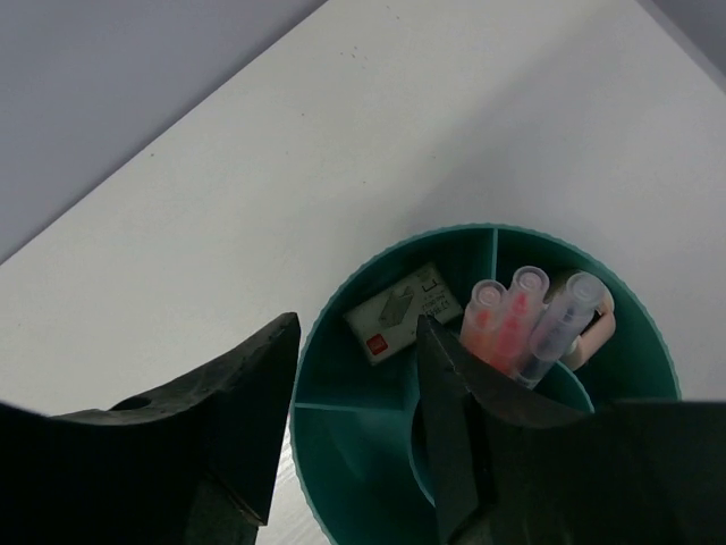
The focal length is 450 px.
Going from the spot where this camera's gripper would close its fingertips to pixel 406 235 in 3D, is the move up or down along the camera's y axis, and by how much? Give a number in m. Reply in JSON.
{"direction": "up", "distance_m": 0.039}

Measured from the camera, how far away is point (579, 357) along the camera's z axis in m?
0.162

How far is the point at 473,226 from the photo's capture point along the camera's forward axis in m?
0.168

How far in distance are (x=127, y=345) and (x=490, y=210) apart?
235 mm

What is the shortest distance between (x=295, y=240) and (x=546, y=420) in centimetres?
22.0

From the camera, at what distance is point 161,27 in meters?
0.223

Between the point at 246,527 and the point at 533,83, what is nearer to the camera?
the point at 246,527

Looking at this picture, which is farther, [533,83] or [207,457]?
[533,83]

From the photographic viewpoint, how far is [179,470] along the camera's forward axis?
6.2cm

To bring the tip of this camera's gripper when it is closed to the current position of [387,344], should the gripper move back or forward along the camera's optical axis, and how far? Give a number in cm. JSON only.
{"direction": "forward", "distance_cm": 7.2}

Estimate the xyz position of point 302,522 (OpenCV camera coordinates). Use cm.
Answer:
(-4.1, 14.7, 25.6)

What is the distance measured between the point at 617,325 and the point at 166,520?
17.0 cm

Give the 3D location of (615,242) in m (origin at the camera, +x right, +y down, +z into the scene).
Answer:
(0.146, -0.016, 0.267)

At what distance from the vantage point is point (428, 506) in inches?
8.49

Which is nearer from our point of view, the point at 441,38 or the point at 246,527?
the point at 246,527

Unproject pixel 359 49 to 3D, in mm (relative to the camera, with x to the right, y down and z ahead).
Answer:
(-9, -139, 280)

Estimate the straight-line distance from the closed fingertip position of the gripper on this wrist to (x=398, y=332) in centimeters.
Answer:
7.6

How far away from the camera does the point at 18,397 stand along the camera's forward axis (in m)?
0.266

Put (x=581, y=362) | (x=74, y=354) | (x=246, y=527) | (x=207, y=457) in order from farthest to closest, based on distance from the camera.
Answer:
(x=74, y=354) → (x=581, y=362) → (x=246, y=527) → (x=207, y=457)

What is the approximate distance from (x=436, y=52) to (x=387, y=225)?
4.51 inches

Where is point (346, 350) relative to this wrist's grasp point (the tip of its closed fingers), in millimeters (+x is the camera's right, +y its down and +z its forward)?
(-8, 24, 86)

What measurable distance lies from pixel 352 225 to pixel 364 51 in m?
0.112

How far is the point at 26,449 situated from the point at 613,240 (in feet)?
0.950

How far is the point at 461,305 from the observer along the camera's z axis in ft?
0.737

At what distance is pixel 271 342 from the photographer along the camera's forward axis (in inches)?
4.59

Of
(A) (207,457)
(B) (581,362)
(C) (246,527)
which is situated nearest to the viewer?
(A) (207,457)

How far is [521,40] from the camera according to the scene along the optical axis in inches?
10.97
